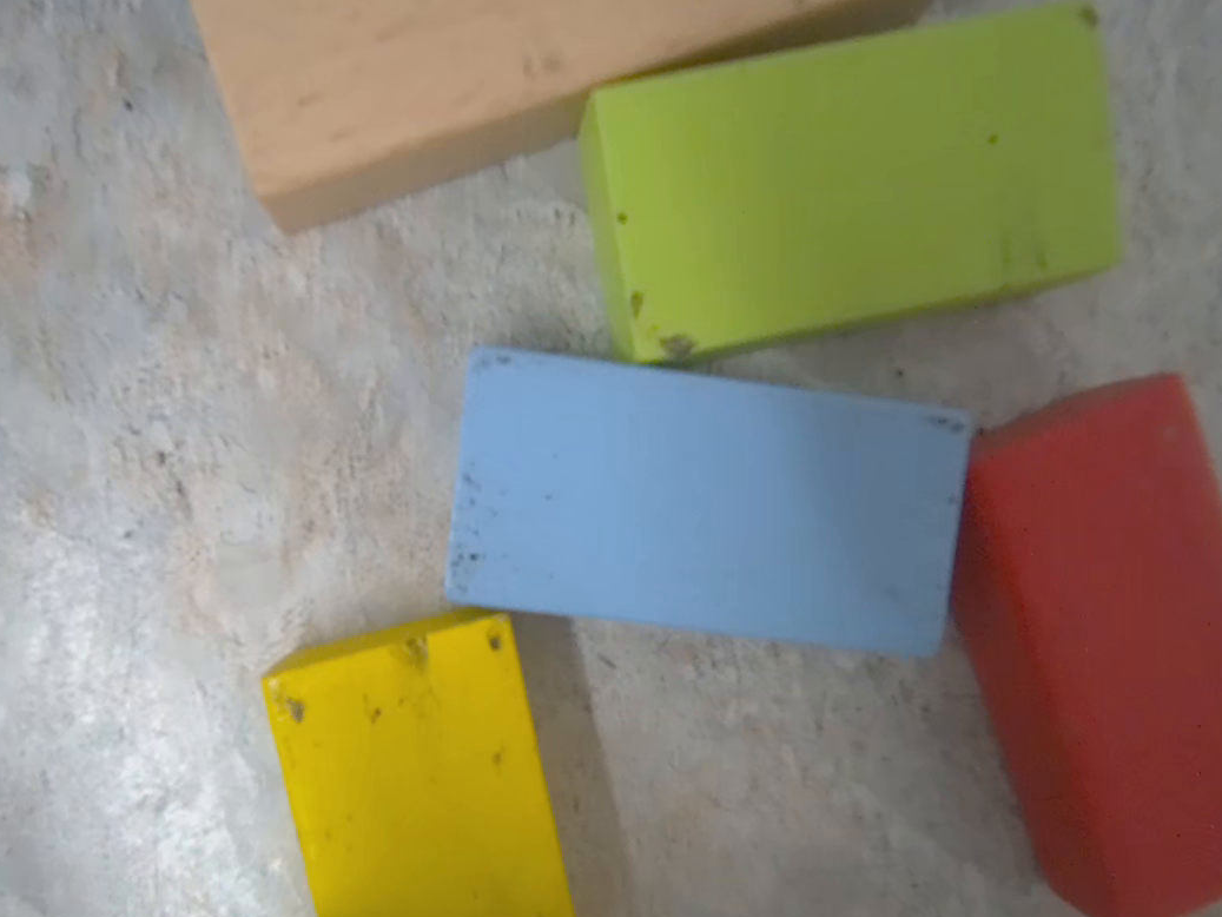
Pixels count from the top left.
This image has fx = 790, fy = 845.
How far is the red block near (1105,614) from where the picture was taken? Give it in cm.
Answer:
approx. 9.7 cm
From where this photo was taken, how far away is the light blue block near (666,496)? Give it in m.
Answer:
approx. 0.094 m
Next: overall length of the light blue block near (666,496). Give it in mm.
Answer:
approx. 60 mm
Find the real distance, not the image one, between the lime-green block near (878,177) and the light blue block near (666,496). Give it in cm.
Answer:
approx. 4.3 cm
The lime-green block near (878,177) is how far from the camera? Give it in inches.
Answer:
approx. 3.7 in
